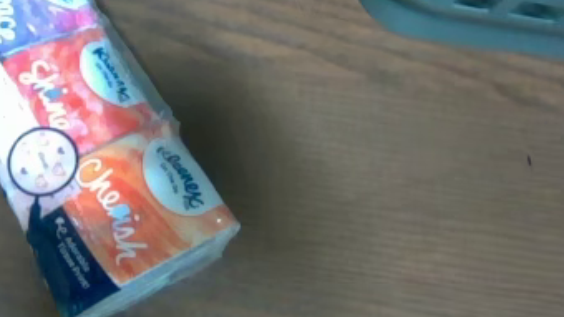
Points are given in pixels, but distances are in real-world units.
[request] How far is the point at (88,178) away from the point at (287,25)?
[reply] 168 millimeters
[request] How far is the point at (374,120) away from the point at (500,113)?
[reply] 79 millimeters
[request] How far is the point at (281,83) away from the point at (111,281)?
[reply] 156 millimeters
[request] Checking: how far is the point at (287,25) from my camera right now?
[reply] 319 millimeters
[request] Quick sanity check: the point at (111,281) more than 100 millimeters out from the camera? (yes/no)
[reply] yes
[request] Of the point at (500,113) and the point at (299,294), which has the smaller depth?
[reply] the point at (299,294)
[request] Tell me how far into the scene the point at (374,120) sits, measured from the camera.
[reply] 311 millimeters
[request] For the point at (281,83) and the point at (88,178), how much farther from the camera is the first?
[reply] 108 millimeters
